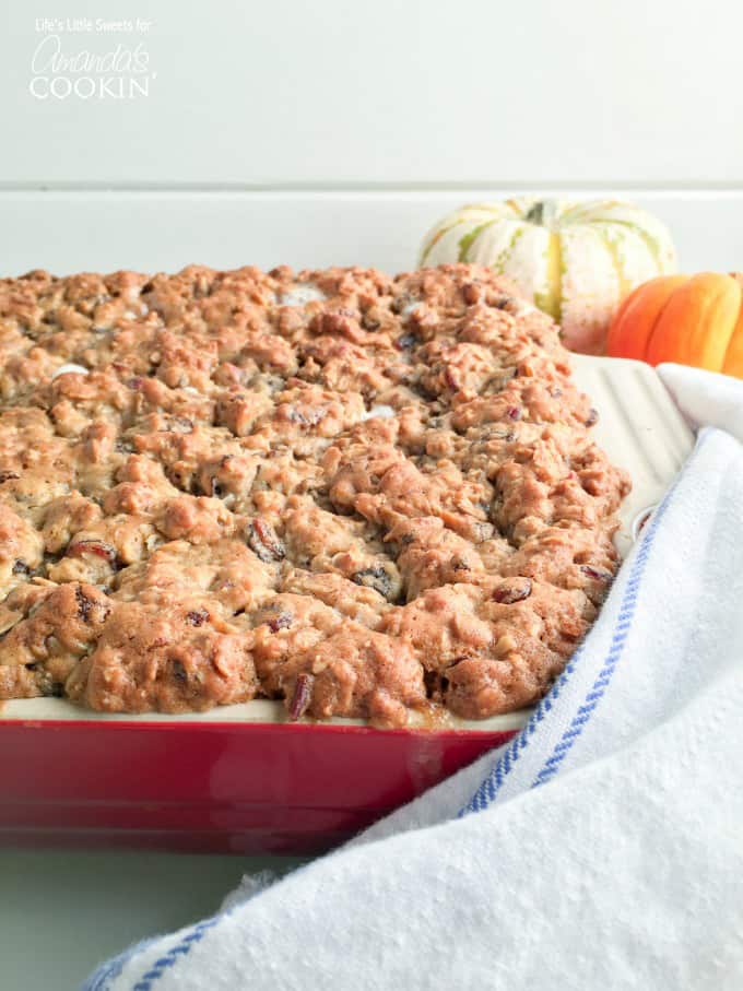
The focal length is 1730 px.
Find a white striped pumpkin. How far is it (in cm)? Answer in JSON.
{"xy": [559, 256], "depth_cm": 63.4}
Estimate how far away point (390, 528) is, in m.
0.409
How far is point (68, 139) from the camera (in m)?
0.729
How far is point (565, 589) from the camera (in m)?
0.391
